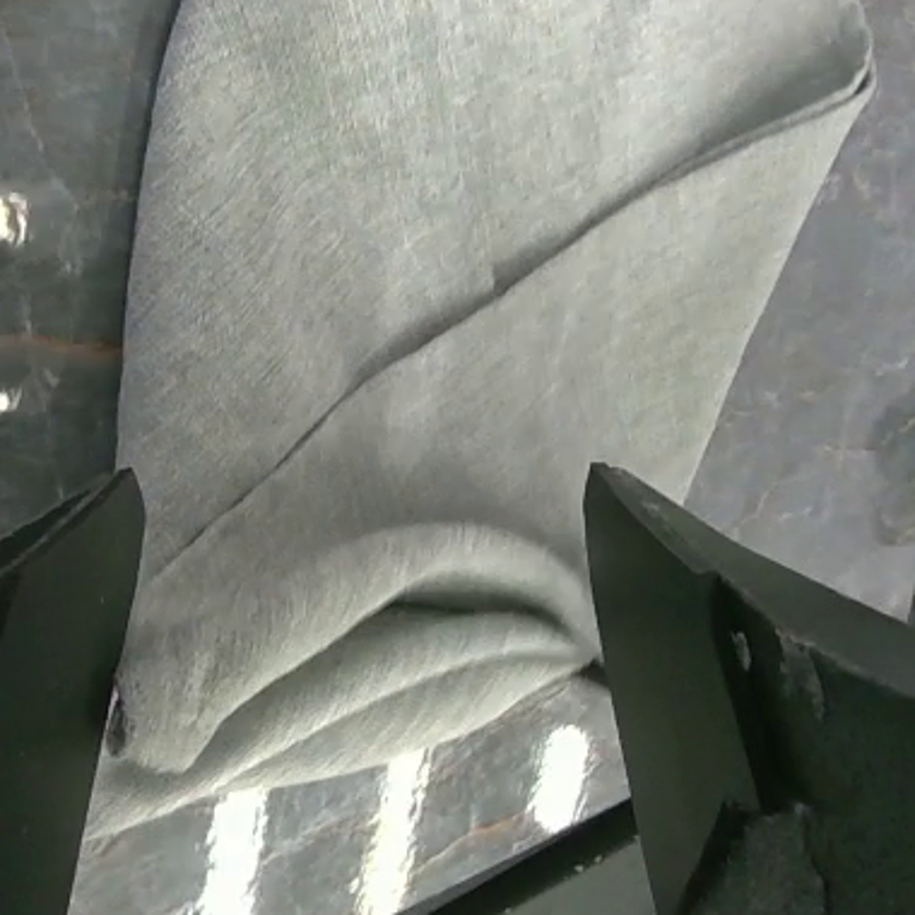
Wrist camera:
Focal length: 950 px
fingers to the cloth @ <516, 78> forward along the tool axis (centimeters):
12.2
sideways offset of the cloth @ <516, 78> from fingertips (centimeters):
3.7 right
